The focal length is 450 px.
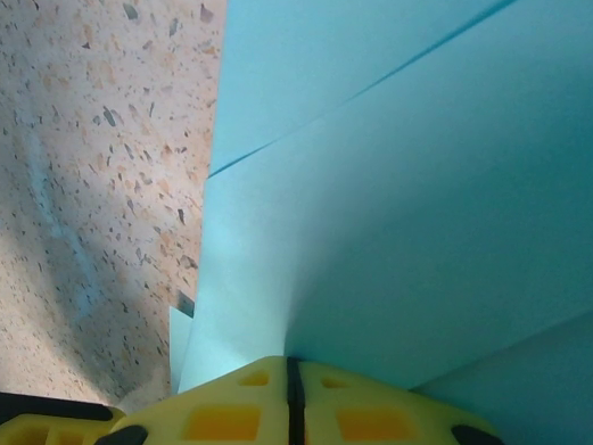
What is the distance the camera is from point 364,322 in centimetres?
7.7

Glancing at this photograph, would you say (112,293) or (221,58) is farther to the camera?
(112,293)

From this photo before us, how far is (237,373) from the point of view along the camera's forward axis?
0.08 meters

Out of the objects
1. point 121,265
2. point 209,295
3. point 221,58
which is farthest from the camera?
point 121,265

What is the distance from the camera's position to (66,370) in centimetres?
19.8

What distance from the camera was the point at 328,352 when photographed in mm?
85

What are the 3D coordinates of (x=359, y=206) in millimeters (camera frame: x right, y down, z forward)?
(10, -2, 69)

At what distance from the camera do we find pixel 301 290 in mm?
84

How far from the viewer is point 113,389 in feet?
0.55

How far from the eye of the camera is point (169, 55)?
0.08 meters

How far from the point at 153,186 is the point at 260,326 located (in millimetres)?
40

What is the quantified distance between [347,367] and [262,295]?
0.02 meters

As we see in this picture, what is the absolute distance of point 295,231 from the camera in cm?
7.9

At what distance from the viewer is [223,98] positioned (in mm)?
78

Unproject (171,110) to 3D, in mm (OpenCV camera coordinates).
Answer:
(-25, -22, 88)

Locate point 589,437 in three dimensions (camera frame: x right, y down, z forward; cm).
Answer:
(3.9, 2.9, 5.9)

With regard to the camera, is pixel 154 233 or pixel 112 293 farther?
pixel 112 293

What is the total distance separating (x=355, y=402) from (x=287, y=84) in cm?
5.1

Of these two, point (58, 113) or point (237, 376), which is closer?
point (237, 376)

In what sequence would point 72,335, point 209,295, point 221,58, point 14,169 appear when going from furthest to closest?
point 72,335, point 14,169, point 209,295, point 221,58

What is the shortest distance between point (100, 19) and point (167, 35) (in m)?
0.02

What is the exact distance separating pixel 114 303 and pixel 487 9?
0.13 m

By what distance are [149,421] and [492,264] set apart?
0.05 meters
